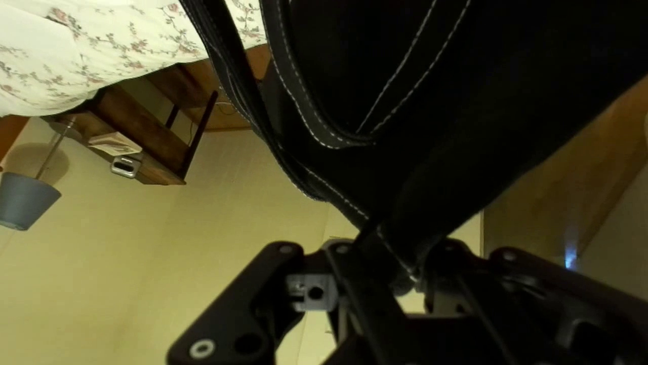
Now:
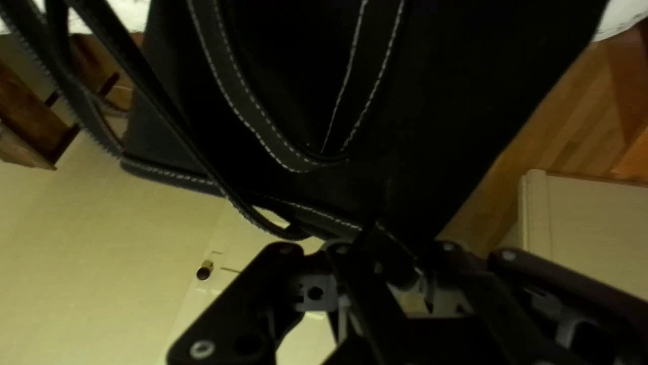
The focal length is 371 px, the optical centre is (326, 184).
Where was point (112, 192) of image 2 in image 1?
[229, 197]
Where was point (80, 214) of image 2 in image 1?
[207, 220]
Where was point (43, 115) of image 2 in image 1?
[168, 138]
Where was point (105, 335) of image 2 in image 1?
hidden
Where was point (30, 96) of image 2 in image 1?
[156, 123]
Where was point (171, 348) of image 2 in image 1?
on the gripper
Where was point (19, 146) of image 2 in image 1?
[157, 167]
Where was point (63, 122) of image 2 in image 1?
[183, 142]
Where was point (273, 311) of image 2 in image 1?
on the gripper
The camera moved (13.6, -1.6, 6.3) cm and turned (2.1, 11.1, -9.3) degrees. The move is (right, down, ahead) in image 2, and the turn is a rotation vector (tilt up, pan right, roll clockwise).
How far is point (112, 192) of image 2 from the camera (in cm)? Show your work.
In image 1: (229, 197)
Lens distortion: small
Corrected for the turn = (229, 197) rotated by (-2.1, -11.1, 9.3) degrees = (145, 189)
Parallax in x = 145 - 112 = 33 px
Pixels from centre = 145 - 326 = -181 px
Depth = (focal length · move right - pixels from centre · move ahead) / parallax = (371 · 13.6 - (-181) · 6.3) / 33 = (5045.6 - (-1140.3)) / 33 = 6185.9 / 33 = 187.5 cm
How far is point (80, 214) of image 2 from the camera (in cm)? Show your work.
In image 1: (207, 220)
Lens distortion: small
Corrected for the turn = (207, 220) rotated by (-2.1, -11.1, 9.3) degrees = (115, 210)
Parallax in x = 115 - 80 = 35 px
Pixels from centre = 115 - 326 = -211 px
Depth = (focal length · move right - pixels from centre · move ahead) / parallax = (371 · 13.6 - (-211) · 6.3) / 35 = (5045.6 - (-1329.3)) / 35 = 6374.9 / 35 = 182.1 cm
